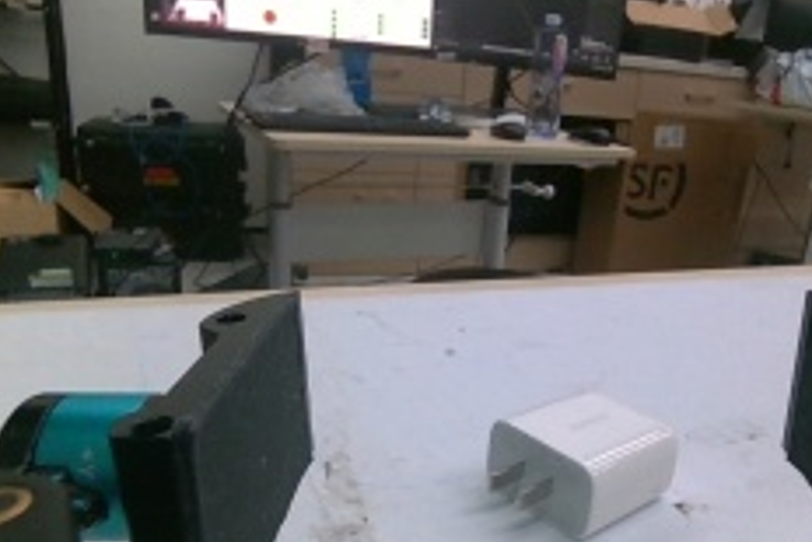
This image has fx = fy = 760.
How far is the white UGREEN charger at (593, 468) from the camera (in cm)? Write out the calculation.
Actual size ≈ 6.1 cm
Edges: (497, 420), (653, 498)
Size in the image = √((653 - 497)² + (498 - 420)²) = 174 px
Depth = focal length × actual size / size in the image = 760 × 6.1 / 174 = 26.6 cm
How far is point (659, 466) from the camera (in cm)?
26.5
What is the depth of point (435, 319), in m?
0.43
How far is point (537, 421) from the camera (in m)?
0.26
